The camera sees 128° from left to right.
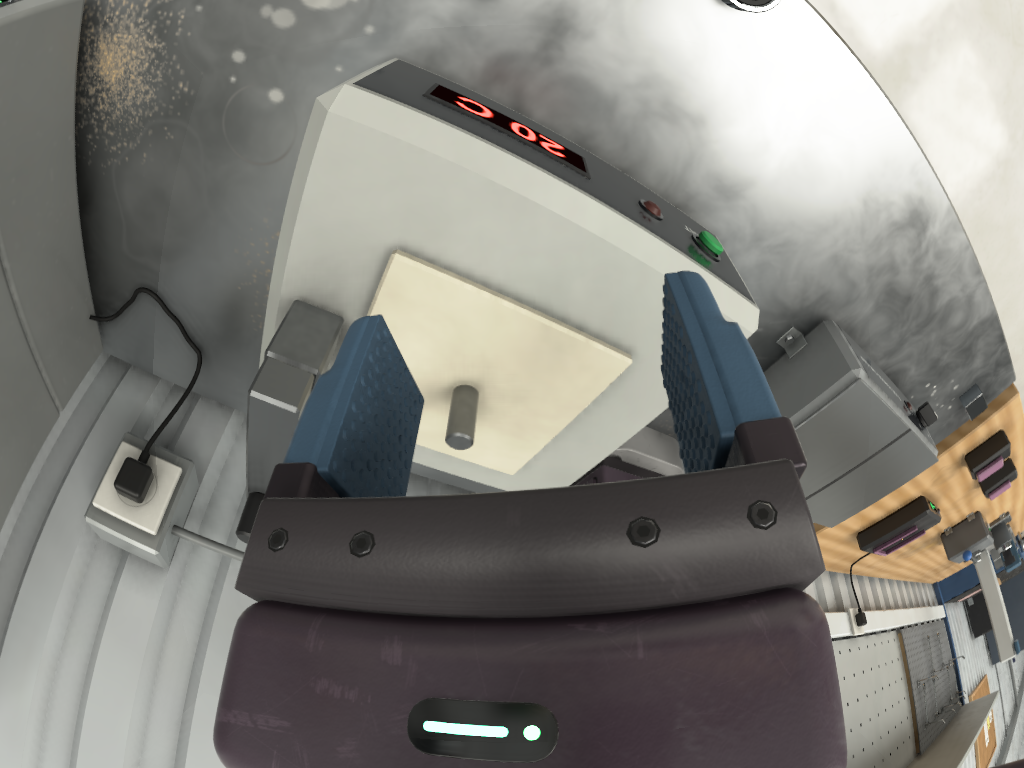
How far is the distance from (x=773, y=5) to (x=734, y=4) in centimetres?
2.9

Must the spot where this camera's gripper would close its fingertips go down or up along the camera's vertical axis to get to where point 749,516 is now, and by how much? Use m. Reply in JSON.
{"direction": "down", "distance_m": 0.031}

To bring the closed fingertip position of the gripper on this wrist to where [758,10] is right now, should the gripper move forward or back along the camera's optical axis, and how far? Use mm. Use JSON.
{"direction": "forward", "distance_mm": 63}

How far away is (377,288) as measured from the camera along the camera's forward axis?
247 millimetres

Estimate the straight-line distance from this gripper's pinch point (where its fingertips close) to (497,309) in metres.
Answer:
0.128

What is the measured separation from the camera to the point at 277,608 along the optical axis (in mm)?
62

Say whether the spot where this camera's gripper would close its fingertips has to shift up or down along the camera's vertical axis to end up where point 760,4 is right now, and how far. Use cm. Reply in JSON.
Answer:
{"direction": "up", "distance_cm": 23.3}

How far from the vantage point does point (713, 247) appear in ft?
0.884

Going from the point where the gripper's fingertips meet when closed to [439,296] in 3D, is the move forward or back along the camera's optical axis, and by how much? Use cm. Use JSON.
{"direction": "forward", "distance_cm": 11.8}

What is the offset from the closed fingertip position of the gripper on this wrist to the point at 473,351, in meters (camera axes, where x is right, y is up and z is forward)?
(-0.029, 0.008, 0.148)

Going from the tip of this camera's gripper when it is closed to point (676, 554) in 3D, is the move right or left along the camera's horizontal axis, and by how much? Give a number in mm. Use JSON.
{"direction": "right", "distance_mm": 17}

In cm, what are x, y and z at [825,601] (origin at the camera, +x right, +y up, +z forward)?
(87.7, -60.8, 96.6)

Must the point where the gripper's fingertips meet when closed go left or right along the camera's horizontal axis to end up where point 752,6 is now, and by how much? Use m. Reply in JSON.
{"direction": "right", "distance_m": 0.150}

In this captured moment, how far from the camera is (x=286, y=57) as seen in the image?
0.792 feet

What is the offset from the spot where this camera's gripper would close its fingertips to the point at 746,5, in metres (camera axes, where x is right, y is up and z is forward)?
(0.145, 0.231, 0.063)

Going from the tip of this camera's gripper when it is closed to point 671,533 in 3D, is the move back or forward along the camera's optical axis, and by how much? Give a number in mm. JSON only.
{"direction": "back", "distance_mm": 72}

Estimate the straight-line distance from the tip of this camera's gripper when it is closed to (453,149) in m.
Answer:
0.124

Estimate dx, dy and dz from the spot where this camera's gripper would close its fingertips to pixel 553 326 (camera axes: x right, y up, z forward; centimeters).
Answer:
(1.9, 2.2, 13.2)
